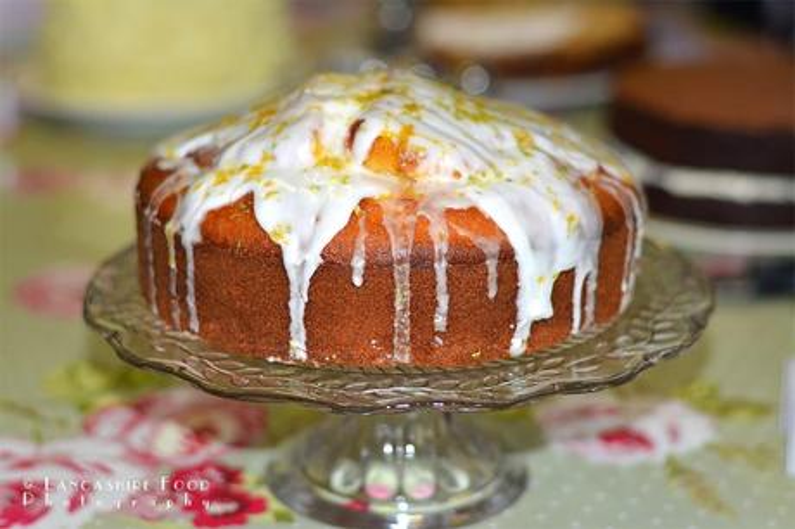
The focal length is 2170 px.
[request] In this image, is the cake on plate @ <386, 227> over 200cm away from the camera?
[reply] No.
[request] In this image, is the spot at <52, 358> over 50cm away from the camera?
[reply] Yes.
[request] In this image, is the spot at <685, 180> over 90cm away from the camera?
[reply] Yes.
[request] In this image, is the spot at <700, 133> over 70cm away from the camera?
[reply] Yes.
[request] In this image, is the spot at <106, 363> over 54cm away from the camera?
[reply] Yes.
